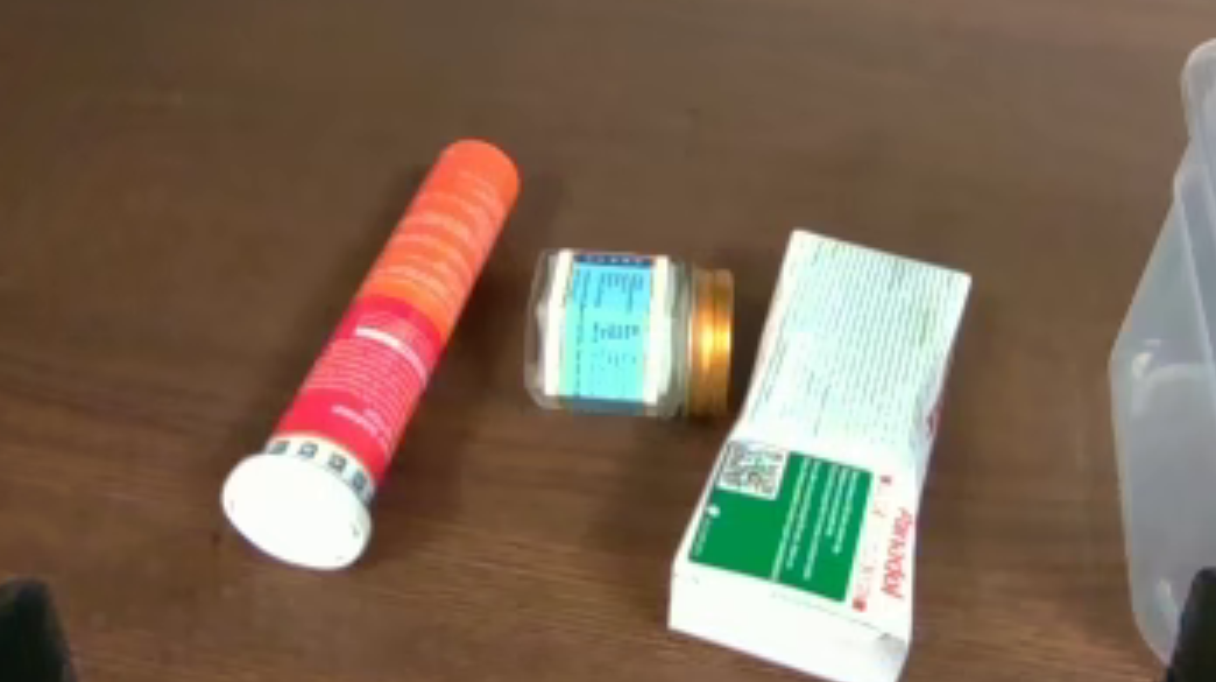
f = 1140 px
Quick check: width of the small jar at 623,309 (inches)? Return JSON.
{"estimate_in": 2.0}
Can you see whether the small jar at 623,309 or the green-and-white box at 794,561 is farther from the camera? Return JSON.
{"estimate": "small jar"}
